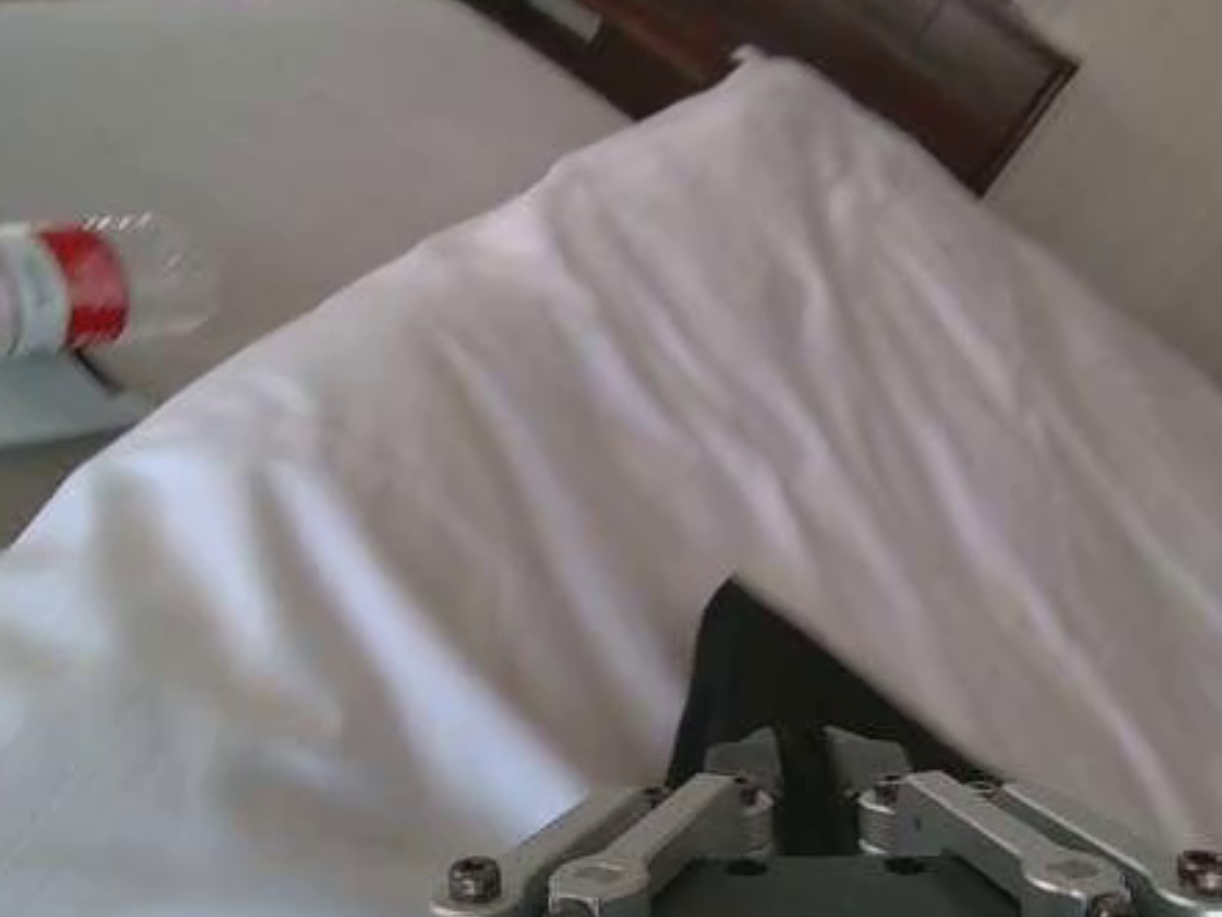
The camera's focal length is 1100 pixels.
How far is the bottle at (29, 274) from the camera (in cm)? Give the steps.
Real size ≈ 6.0 cm
Edge pixels: (24, 226), (38, 353)
Apparent size = sqrt((38 - 24)^2 + (353 - 226)^2) = 128 px
Distance from the camera = focal length * real size / apparent size = 1100 * 6.0 / 128 = 51.6 cm
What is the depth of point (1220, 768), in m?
0.593
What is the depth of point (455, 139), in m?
1.125
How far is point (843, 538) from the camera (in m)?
0.517
